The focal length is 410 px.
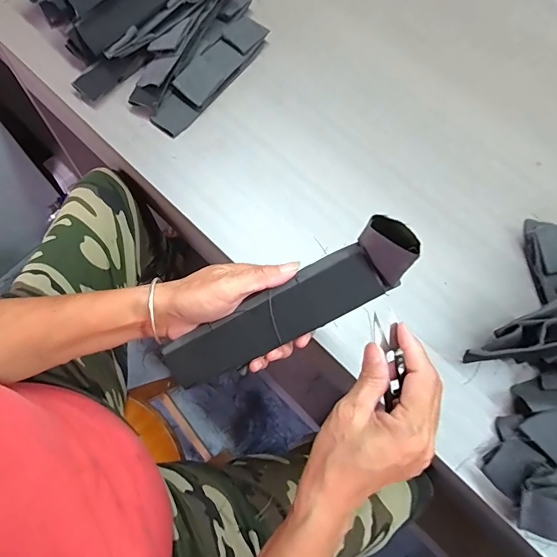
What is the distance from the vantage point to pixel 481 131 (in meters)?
0.577

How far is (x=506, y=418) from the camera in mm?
460

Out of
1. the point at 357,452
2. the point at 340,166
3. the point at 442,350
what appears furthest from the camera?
the point at 340,166

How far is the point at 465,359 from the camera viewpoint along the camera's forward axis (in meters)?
0.472

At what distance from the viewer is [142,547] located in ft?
1.035

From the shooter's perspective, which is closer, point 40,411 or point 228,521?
point 40,411

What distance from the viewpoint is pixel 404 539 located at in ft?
3.465

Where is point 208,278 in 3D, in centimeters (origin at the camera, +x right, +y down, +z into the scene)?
(-5.8, 0.0, 31.6)

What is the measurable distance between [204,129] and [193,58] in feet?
0.319

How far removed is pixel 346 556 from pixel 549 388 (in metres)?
0.265

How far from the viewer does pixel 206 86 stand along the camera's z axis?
525 mm

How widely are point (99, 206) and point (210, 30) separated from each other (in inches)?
10.96

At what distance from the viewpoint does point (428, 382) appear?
11.62 inches

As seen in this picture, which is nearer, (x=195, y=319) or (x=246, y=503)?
(x=195, y=319)

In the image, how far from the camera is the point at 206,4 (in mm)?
519

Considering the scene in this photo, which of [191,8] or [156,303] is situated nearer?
[156,303]

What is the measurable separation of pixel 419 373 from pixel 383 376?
0.082 ft

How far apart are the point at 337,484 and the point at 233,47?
0.527m

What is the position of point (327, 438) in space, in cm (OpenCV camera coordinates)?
(3.0, 11.3, 29.6)

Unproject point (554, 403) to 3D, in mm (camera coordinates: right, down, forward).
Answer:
(251, 118, 432)

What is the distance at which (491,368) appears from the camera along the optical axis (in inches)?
18.69

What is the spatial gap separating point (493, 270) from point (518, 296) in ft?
0.120

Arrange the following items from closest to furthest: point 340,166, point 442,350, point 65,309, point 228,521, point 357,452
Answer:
1. point 357,452
2. point 65,309
3. point 228,521
4. point 442,350
5. point 340,166
